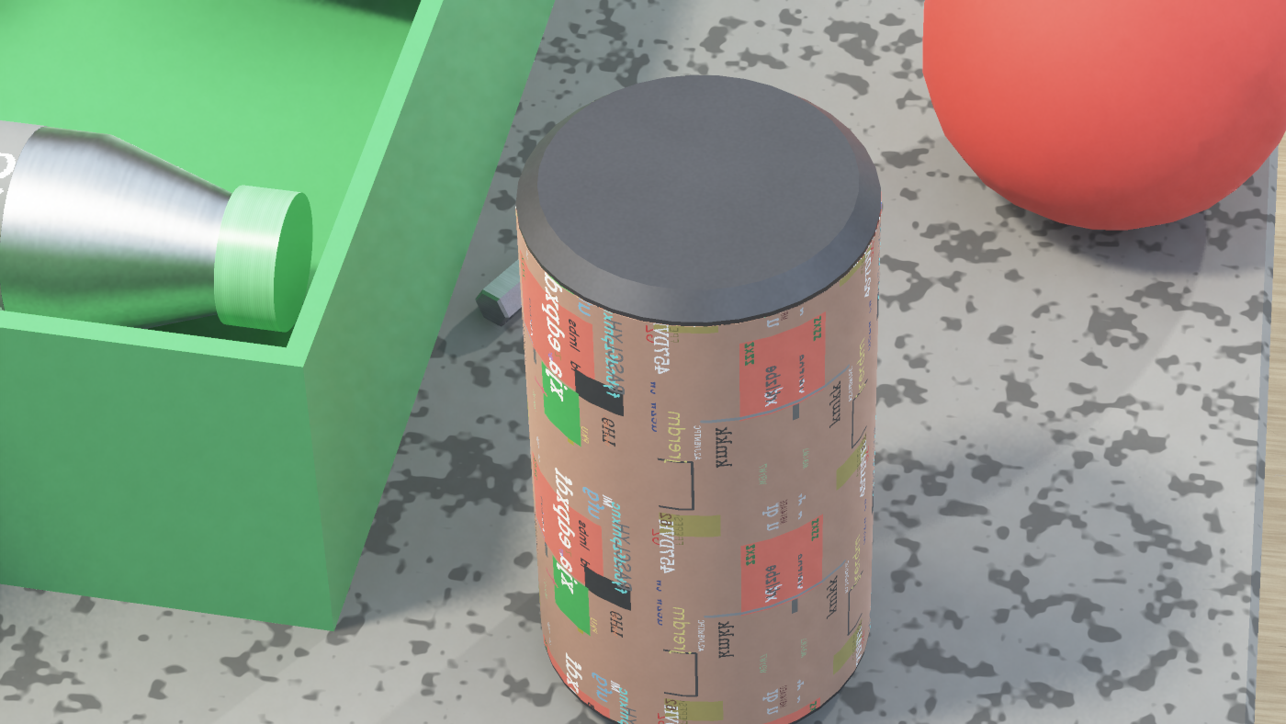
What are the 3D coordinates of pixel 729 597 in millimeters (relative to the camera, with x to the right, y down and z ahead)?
(16, 44, 734)

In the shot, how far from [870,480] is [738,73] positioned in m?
0.191

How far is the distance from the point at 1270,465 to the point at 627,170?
1146mm

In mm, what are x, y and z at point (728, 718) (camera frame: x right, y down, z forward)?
(17, 69, 759)

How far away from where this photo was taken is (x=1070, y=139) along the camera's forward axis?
826mm

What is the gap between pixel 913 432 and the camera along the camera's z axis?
82.8 centimetres

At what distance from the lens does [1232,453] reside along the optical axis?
0.822 meters

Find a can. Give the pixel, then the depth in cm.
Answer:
(702, 399), 69.7 cm

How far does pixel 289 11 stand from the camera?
0.929 meters

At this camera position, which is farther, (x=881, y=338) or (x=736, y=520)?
(x=881, y=338)

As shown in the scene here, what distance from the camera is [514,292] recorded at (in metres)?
0.851

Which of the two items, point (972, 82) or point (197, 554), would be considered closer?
point (197, 554)

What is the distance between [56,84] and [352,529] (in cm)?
17.0

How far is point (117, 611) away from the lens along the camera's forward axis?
0.797m

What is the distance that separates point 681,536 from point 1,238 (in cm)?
18.2

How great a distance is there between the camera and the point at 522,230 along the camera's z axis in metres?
0.701

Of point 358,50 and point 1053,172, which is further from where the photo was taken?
point 358,50

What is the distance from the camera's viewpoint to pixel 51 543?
791 mm
